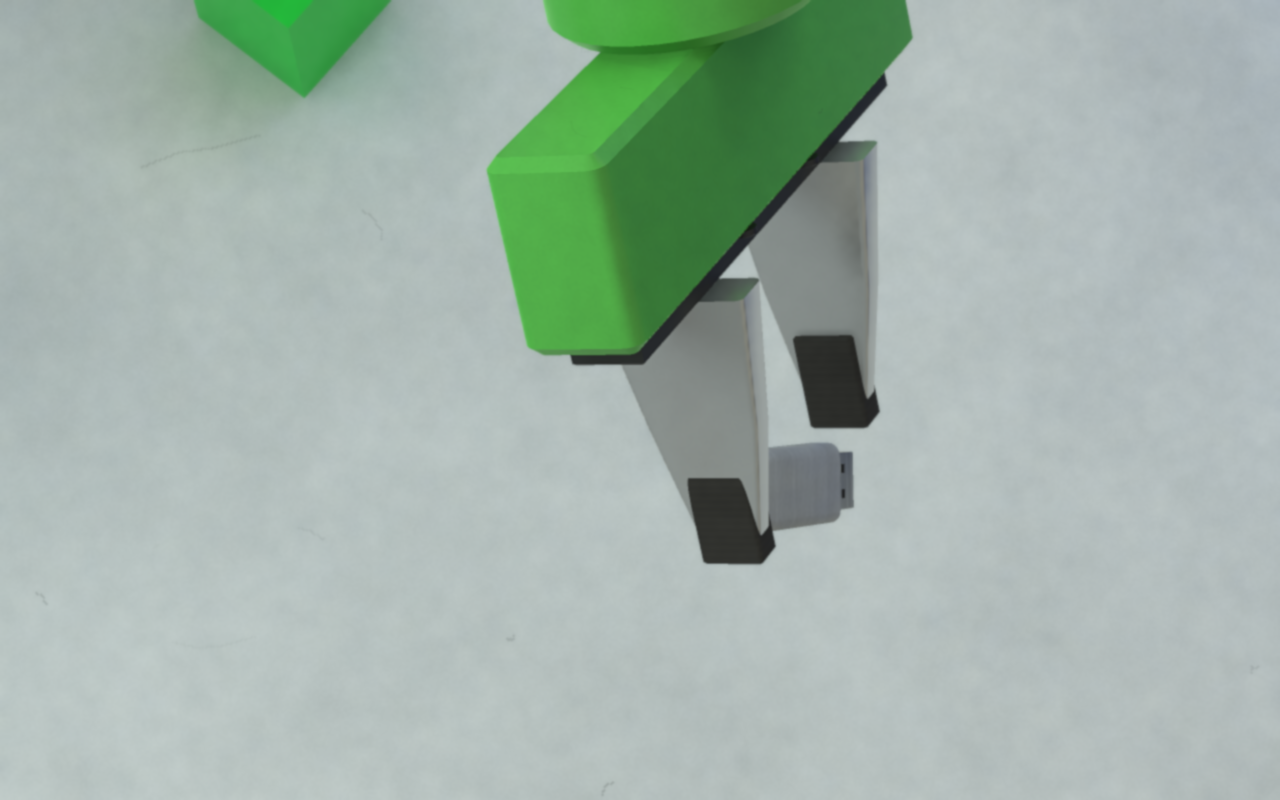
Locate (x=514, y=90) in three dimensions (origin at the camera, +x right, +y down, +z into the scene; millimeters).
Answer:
(-34, -85, 1336)

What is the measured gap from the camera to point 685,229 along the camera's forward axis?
0.927 m

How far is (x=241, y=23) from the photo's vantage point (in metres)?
1.318

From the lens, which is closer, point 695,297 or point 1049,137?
point 695,297

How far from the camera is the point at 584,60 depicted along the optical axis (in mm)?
1338

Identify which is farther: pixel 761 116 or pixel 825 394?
pixel 825 394

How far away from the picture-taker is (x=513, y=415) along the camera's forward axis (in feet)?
4.287

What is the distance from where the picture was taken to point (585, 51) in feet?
4.393

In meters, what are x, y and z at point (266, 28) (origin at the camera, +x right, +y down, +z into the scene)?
(-0.100, -0.099, 1.304)

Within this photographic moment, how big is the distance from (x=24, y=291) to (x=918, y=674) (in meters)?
0.264

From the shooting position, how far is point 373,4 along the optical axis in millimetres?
1334

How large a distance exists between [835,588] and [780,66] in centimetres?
34.3

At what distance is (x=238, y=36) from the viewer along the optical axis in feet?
4.367

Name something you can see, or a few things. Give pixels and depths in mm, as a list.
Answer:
- plug (808, 484): 999 mm

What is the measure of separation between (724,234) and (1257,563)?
384 mm

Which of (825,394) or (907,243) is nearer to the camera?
(825,394)

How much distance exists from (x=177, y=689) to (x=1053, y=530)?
236 millimetres

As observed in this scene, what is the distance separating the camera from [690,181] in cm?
92.9
